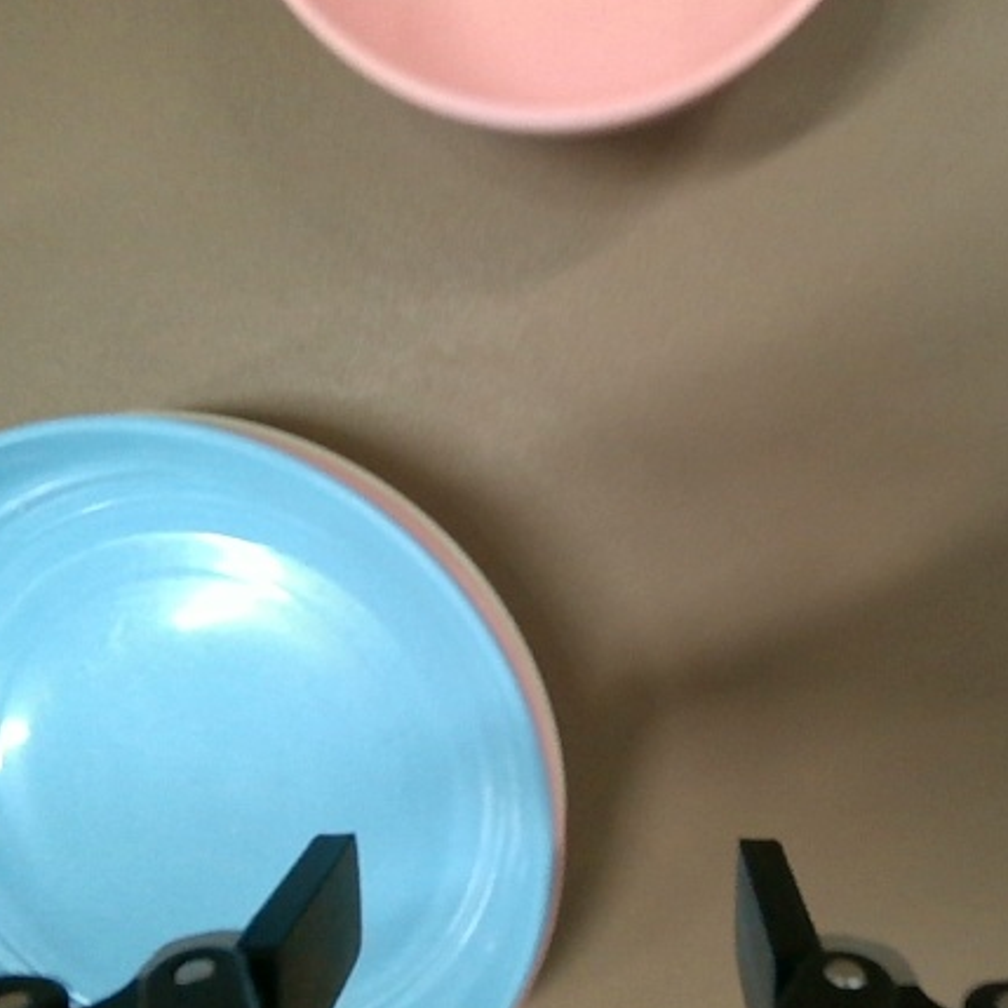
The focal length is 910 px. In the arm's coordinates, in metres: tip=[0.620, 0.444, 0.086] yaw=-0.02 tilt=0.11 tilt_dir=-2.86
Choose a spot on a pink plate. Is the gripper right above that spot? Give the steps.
Pink plate: pixel (506, 55)
Spot straight below the gripper: (605, 718)
Error right in the image ≈ -0.018 m
Error up in the image ≈ 0.166 m
Image right, in the arm's axes = (cos(yaw), sin(yaw)) = (cos(-0.02), sin(-0.02)) = (1.000, -0.020)
Image up, in the arm's axes = (-sin(yaw), cos(yaw)) = (0.020, 1.000)
Move = error right * image right + error up * image up = -0.018 * (1.000, -0.020) + 0.166 * (0.020, 1.000) = (-0.015, 0.166) m
Goal = tip + move = (0.620, 0.444) + (-0.015, 0.166) = (0.605, 0.610) m
Distance to move = sqrt((-0.015)^2 + 0.166^2) = 0.167 m
Lined up (within 0.02 m)? 0.167 >= 0.02, so no
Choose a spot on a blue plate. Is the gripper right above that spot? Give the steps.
Blue plate: pixel (168, 647)
Spot straight below the gripper: (605, 718)
Error right in the image ≈ -0.117 m
Error up in the image ≈ 0.023 m
Image right, in the arm's axes = (cos(yaw), sin(yaw)) = (cos(-0.02), sin(-0.02)) = (1.000, -0.020)
Image up, in the arm's axes = (-sin(yaw), cos(yaw)) = (0.020, 1.000)
Move = error right * image right + error up * image up = -0.117 * (1.000, -0.020) + 0.023 * (0.020, 1.000) = (-0.117, 0.025) m
Goal = tip + move = (0.620, 0.444) + (-0.117, 0.025) = (0.503, 0.469) m
Distance to move = sqrt((-0.117)^2 + 0.025^2) = 0.120 m
Lined up (within 0.02 m)? 0.120 >= 0.02, so no
